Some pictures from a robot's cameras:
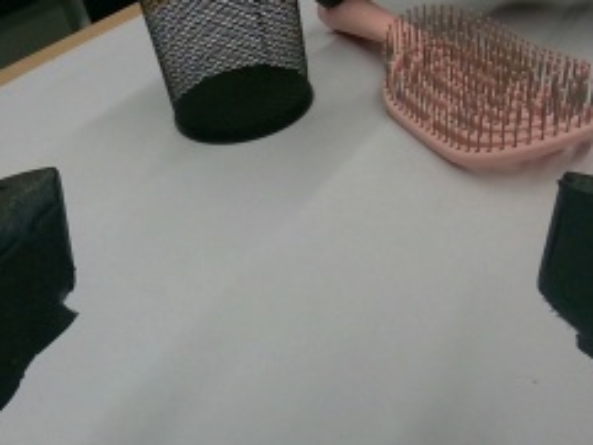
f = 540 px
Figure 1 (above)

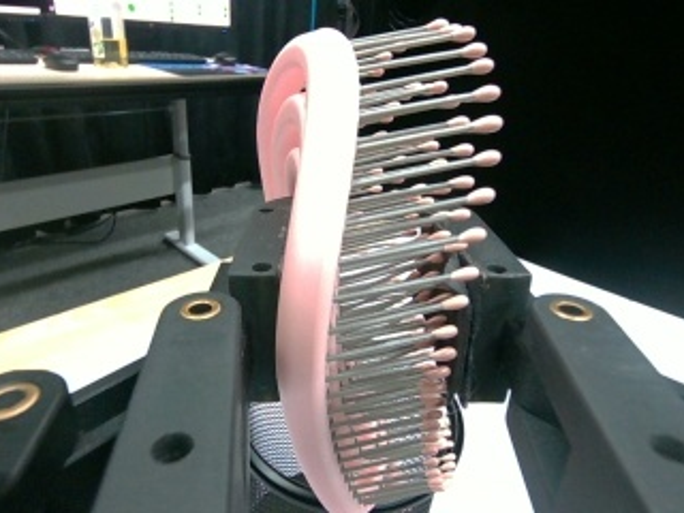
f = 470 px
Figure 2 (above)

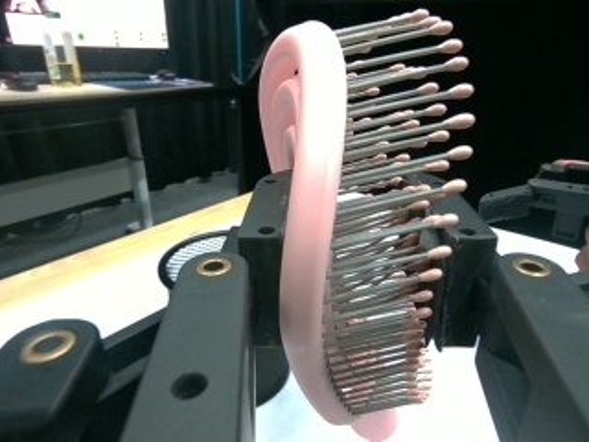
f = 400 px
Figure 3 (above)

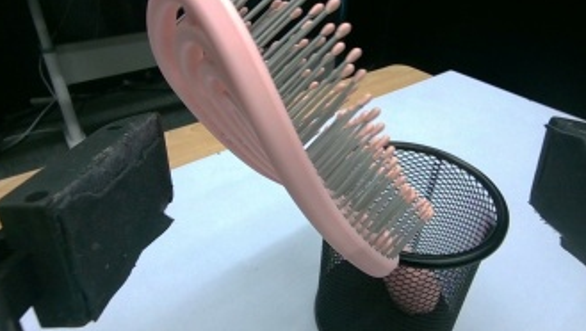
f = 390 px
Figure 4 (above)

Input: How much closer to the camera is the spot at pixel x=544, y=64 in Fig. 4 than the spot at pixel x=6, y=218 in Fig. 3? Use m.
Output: 0.540
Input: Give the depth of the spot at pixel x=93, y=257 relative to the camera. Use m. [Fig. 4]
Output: 0.069
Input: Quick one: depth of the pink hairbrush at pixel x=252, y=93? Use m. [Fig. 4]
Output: 0.071
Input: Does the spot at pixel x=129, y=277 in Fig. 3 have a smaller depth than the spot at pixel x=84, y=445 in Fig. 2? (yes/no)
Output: no
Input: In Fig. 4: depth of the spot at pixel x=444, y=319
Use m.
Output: 0.191
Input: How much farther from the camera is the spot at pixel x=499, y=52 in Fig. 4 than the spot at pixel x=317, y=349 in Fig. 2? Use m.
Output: 1.000
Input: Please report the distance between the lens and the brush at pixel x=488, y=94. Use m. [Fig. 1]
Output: 0.256
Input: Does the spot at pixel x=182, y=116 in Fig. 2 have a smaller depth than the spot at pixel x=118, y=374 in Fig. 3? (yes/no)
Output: no
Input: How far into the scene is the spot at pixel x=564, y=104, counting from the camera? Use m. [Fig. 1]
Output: 0.241
